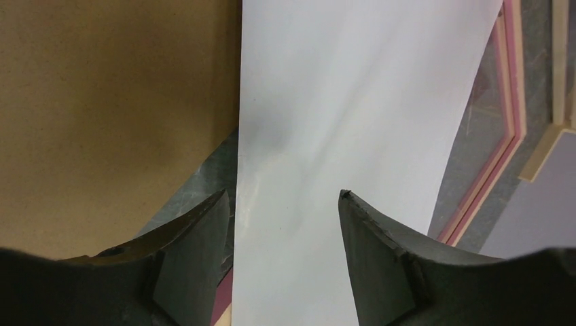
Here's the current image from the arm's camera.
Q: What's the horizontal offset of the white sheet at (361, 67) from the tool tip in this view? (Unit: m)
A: Right by 0.059 m
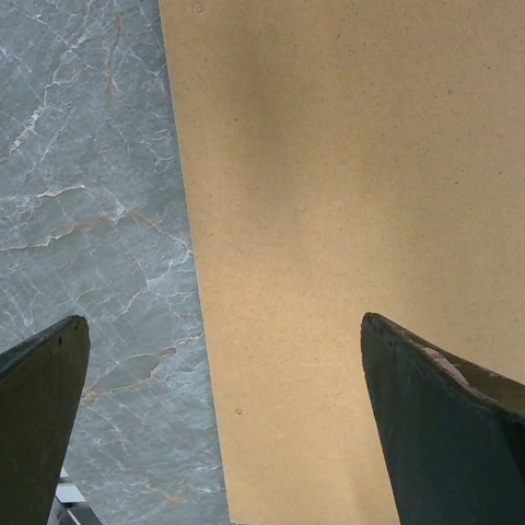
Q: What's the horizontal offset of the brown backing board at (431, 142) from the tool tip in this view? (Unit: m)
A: Right by 0.078 m
